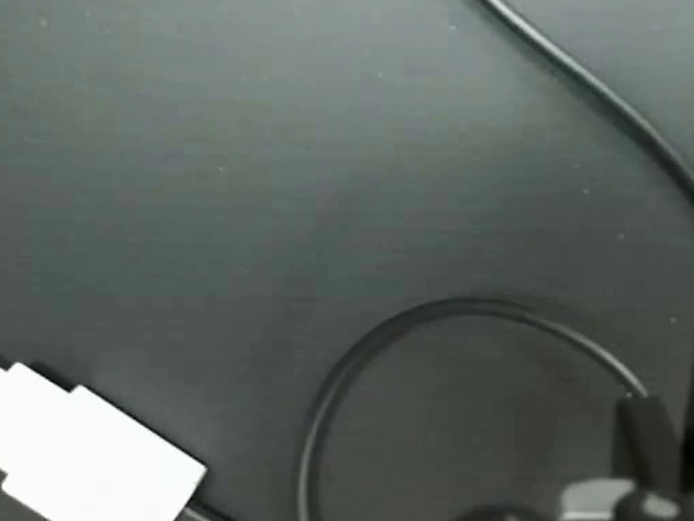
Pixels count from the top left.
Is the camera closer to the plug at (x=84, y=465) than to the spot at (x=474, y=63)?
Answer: No
